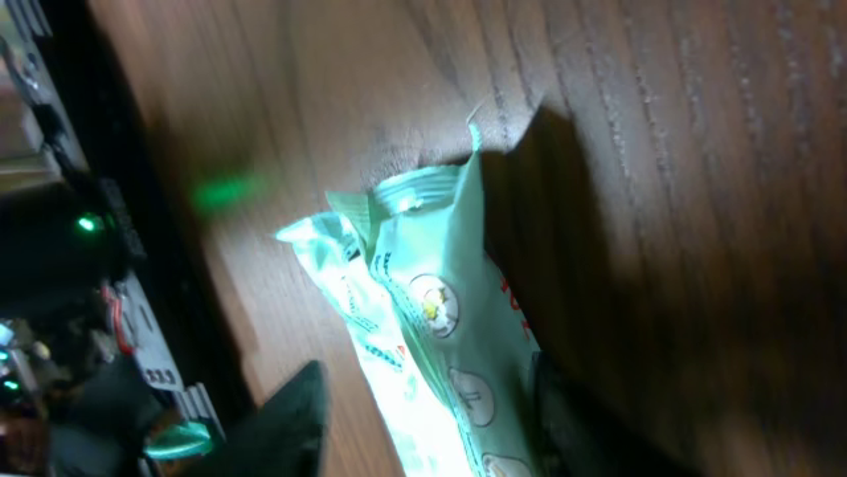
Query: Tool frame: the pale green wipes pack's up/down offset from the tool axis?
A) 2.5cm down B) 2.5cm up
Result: B
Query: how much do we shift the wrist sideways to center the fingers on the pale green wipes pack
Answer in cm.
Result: 0.3cm left
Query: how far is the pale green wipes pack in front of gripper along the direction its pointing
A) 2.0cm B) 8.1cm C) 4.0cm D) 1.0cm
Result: D
